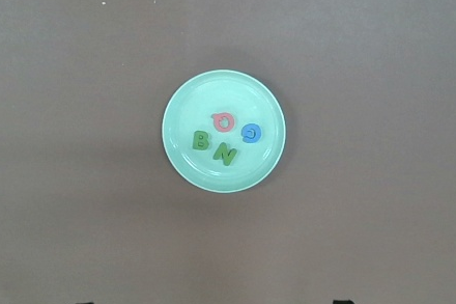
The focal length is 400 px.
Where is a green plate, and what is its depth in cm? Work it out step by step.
Pixel: (223, 121)
Edges: (163, 131), (285, 131)
Span in the image = 285 - 163 = 122 px
Real span ≈ 19.8 cm
Depth = focal length · real span / span in the image = 400 · 19.8 / 122 = 64.9 cm
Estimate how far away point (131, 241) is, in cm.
72.1
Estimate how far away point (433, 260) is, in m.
0.700
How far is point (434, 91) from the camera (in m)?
0.636
